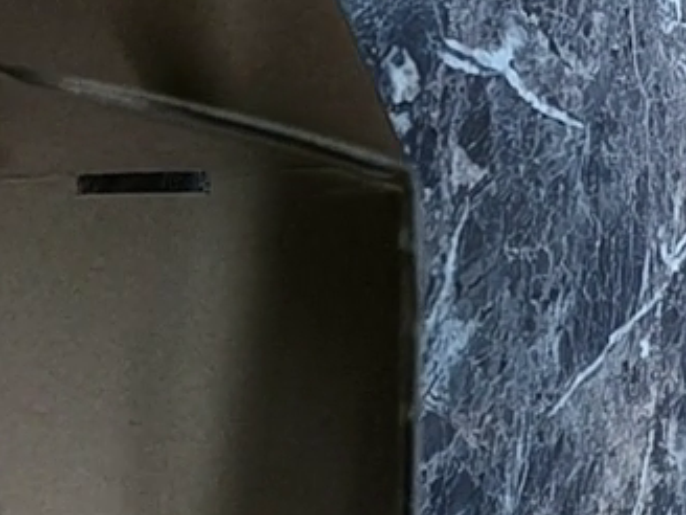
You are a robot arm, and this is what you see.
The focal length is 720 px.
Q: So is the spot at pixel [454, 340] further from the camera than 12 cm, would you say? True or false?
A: true
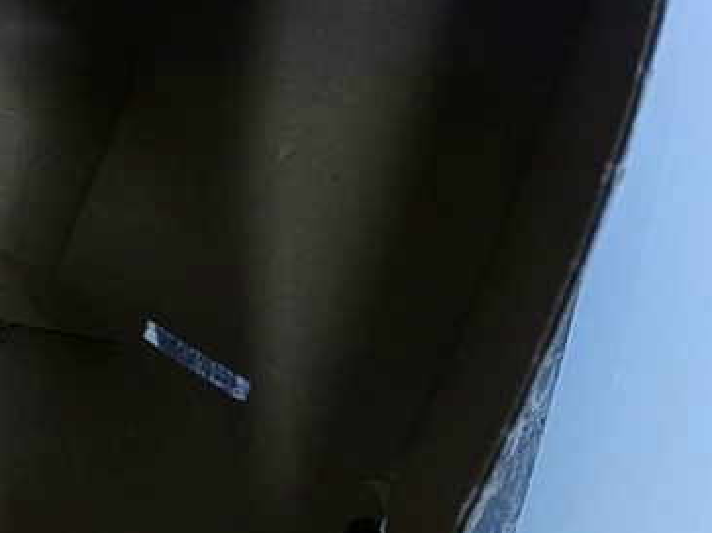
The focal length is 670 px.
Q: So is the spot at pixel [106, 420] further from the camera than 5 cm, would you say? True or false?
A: true
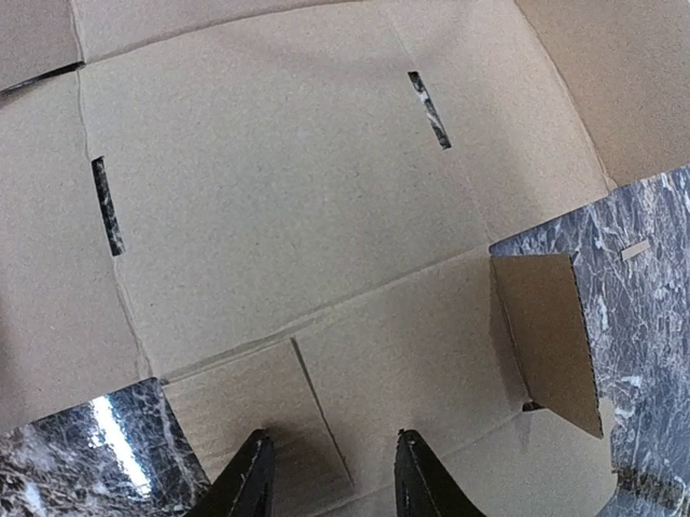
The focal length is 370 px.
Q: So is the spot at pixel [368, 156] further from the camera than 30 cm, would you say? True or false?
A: false
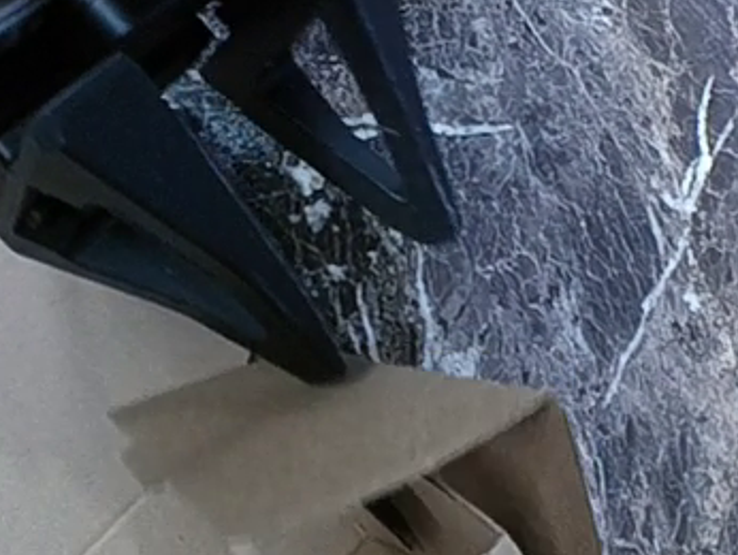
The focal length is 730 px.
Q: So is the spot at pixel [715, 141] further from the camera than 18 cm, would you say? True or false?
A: true
